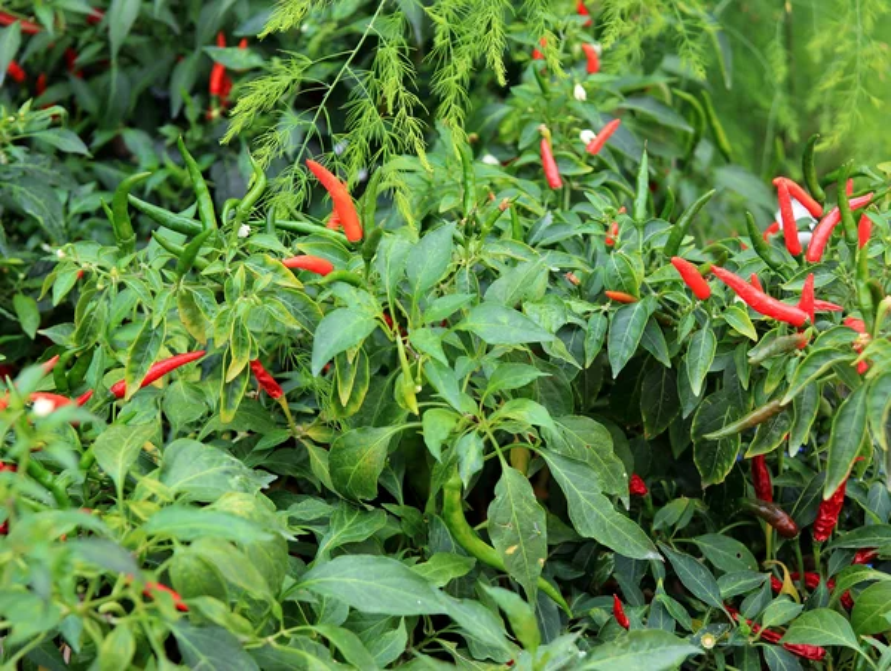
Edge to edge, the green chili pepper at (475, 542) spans one centimetre.
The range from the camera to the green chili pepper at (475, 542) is ninety-seven centimetres.
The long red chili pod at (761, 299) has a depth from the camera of ninety-four centimetres.
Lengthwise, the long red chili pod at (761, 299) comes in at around six centimetres.
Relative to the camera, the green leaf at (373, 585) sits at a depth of eighty-six centimetres.
